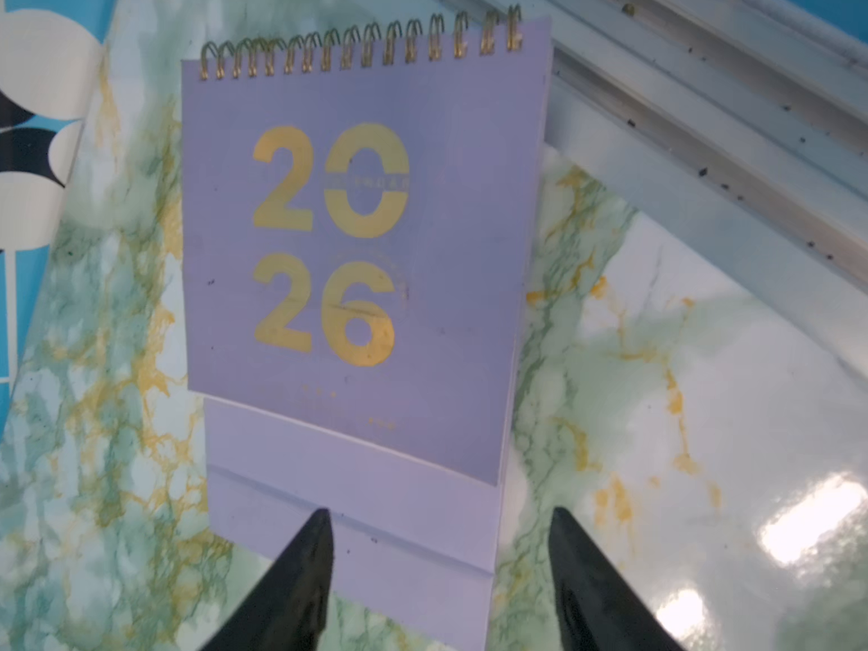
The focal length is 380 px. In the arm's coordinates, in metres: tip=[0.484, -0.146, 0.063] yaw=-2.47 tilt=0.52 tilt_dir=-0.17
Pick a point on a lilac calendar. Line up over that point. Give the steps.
Lilac calendar: pixel (362, 150)
Where the gripper would land: (477, 454)
Error right in the picture ≈ -0.039 m
Error up in the picture ≈ 0.101 m
Picture right, in the arm's axes = (cos(yaw), sin(yaw)) = (cos(-2.47), sin(-2.47)) = (-0.783, -0.622)
Picture up, in the arm's axes = (-sin(yaw), cos(yaw)) = (0.622, -0.783)
Move = error right · picture right + error up · picture up = -0.039 · (-0.783, -0.622) + 0.101 · (0.622, -0.783) = (0.093, -0.055) m
New position = tip + move = (0.484, -0.146) + (0.093, -0.055) = (0.577, -0.201) m
Length of the move = √(0.093² + (-0.055)²) = 0.108 m
Lined up before the move (within 0.02 m)? 0.108 ≥ 0.02, so no
